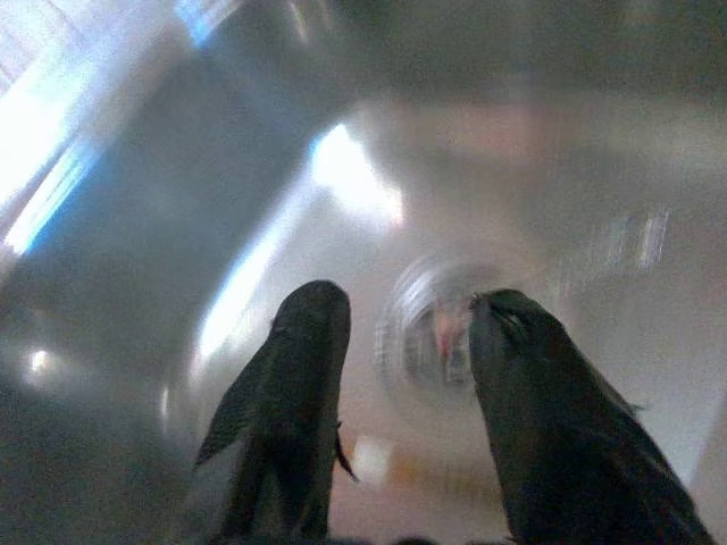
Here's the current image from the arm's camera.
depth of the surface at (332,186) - 36.1 cm.
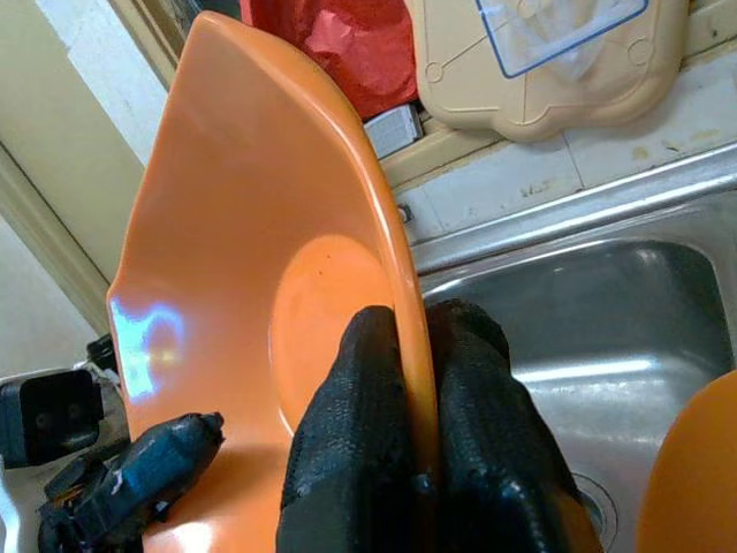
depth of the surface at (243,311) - 21.0 cm.
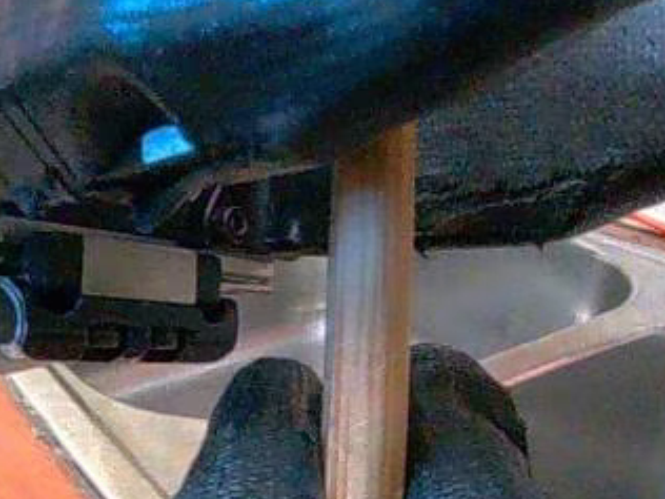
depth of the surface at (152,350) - 13.1 cm.
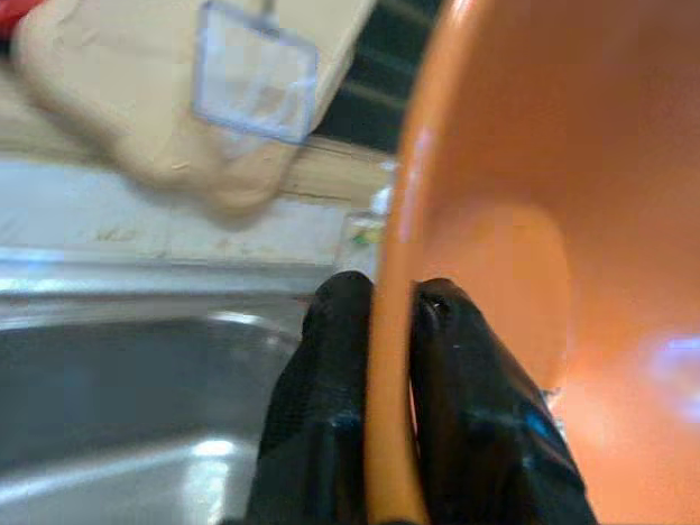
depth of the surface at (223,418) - 45.0 cm.
